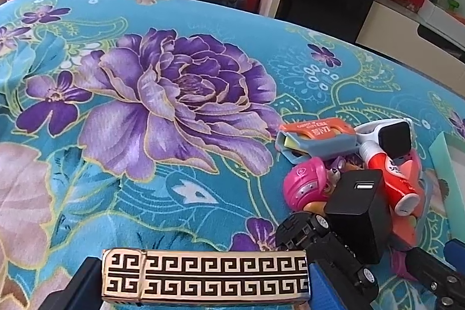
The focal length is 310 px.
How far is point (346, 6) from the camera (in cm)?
101.6
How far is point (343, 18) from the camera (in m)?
1.062
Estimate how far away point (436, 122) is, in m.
0.313
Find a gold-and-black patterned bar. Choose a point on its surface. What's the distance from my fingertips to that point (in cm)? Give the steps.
Where the fingertips would meet: at (202, 257), depth ≈ 13.1 cm
Gold-and-black patterned bar: at (135, 275), depth ≈ 10.6 cm
Ahead = object depth - fingertip depth = 10.6 - 13.1 = -2.5 cm
Right of the fingertips ≈ -2.5 cm
Down from the fingertips ≈ 0.1 cm
Distance = sqrt(ahead^2 + right^2 + down^2) = sqrt((-2.5)^2 + (-2.5)^2 + 0.1^2) = 3.5 cm
